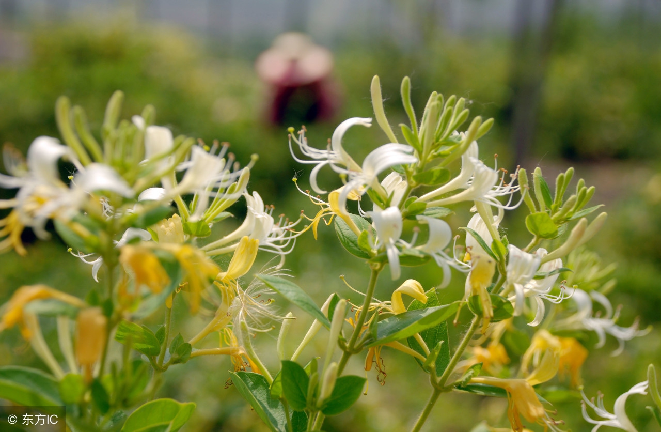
[request] What distance separates the plant stem at (359, 320) from the green leaf at (410, 323)?
A) 3.3 cm B) 1.8 cm
[reply] B) 1.8 cm
[request] I want to know how far the yellow flower at (526, 393) is from the camera.
A) 32.9 cm B) 21.7 cm C) 14.3 cm
[reply] A) 32.9 cm
[request] Work out how far the green leaf at (410, 323) is from the camera's viewpoint.
A) 30.6 cm B) 66.8 cm
[reply] A) 30.6 cm
